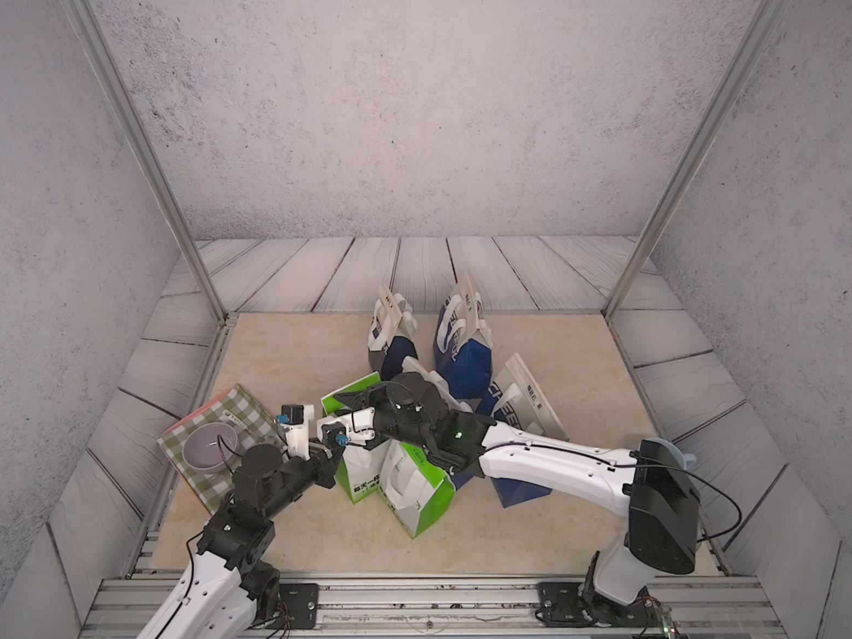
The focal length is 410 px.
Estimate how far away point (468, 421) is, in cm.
58.6
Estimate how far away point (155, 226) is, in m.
0.960
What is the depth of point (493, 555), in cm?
80.7
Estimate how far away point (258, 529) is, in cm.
58.3
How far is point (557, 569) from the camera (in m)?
0.793
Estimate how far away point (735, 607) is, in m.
0.749
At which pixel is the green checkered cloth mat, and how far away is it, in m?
(233, 407), 1.023 m
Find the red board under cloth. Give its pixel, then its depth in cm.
(233, 388), 105.3 cm
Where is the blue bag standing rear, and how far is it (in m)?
(463, 358), 0.947 m
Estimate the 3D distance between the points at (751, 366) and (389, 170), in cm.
83.7
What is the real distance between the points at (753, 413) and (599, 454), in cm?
52.3
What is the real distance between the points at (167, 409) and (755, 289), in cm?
126.6
